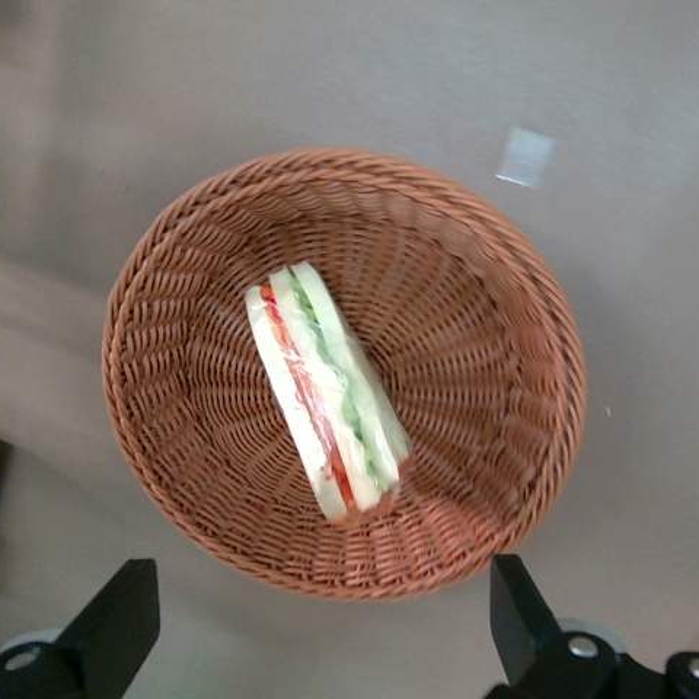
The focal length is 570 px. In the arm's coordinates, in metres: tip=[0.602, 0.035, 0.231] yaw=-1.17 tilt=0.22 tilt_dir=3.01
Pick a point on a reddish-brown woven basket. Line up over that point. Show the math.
Reddish-brown woven basket: at (456, 309)
Spot straight below the gripper: (377, 324)
Gap right in the picture ≈ 0.050 m
Gap up in the picture ≈ 0.009 m
Picture right, in the arm's axes = (cos(yaw), sin(yaw)) = (cos(-1.17), sin(-1.17)) = (0.390, -0.921)
Picture up, in the arm's axes = (-sin(yaw), cos(yaw)) = (0.921, 0.390)
Move = gap right × picture right + gap up × picture up = 0.050 × (0.390, -0.921) + 0.009 × (0.921, 0.390) = (0.028, -0.043) m
New position = tip + move = (0.602, 0.035) + (0.028, -0.043) = (0.630, -0.008) m
Length of the move = √(0.028² + (-0.043)²) = 0.051 m
Lined up before moving (within 0.02 m)? 0.051 ≥ 0.02, so no
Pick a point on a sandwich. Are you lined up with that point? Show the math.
Sandwich: at (350, 437)
Spot straight below the gripper: (377, 324)
Gap right in the picture ≈ -0.007 m
Gap up in the picture ≈ -0.031 m
Picture right, in the arm's axes = (cos(yaw), sin(yaw)) = (cos(-1.17), sin(-1.17)) = (0.390, -0.921)
Picture up, in the arm's axes = (-sin(yaw), cos(yaw)) = (0.921, 0.390)
Move = gap right × picture right + gap up × picture up = -0.007 × (0.390, -0.921) + (-0.031) × (0.921, 0.390) = (-0.031, -0.006) m
New position = tip + move = (0.602, 0.035) + (-0.031, -0.006) = (0.571, 0.029) m
Length of the move = √((-0.031)² + (-0.006)²) = 0.032 m
Lined up (within 0.02 m)? 0.032 ≥ 0.02, so no
